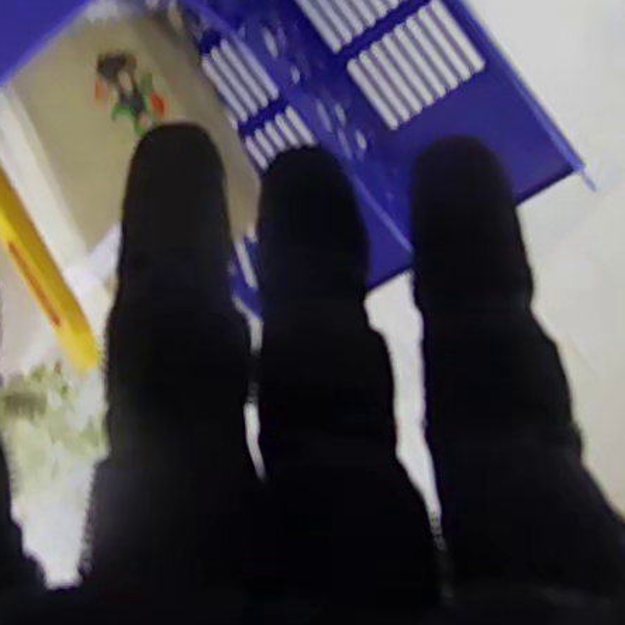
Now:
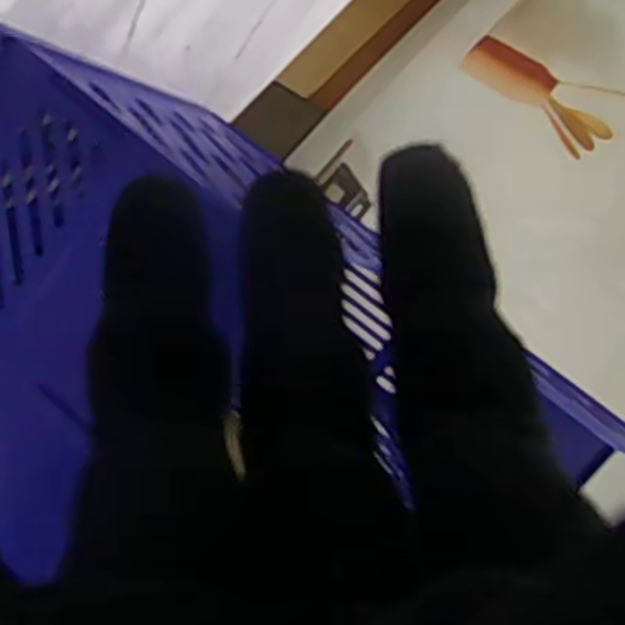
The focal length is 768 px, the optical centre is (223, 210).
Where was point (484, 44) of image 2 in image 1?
out of view
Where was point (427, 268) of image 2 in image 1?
on the gripper
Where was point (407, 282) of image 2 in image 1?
on the gripper
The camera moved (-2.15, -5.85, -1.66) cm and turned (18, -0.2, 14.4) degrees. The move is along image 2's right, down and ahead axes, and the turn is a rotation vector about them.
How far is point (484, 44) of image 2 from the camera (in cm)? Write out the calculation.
Same point in image 1: out of view, so can't triangulate
Depth by eye ≈ 68.8 cm
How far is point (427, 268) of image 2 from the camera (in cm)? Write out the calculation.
Same point in image 1: it moves with the camera, so can't triangulate
Depth by eye ≈ 10.9 cm
